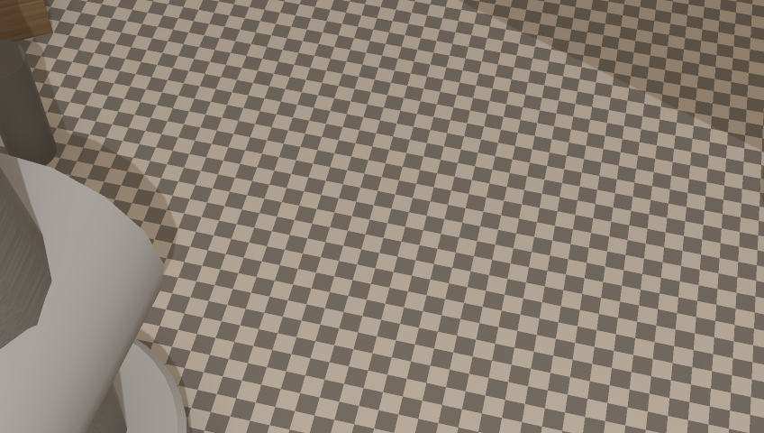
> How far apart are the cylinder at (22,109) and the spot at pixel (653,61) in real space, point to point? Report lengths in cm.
About 40.1 cm
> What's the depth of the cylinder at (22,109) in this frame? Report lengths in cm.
About 65.4 cm
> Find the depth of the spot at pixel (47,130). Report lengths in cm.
About 68.4 cm
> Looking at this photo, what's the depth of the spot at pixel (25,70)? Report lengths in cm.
About 63.9 cm
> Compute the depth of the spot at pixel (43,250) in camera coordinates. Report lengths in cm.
About 44.6 cm
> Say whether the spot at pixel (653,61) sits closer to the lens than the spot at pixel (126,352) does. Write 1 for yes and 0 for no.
0
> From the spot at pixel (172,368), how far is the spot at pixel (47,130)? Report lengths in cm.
About 17.0 cm
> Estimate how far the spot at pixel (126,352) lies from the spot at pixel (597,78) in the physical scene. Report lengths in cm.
About 38.7 cm
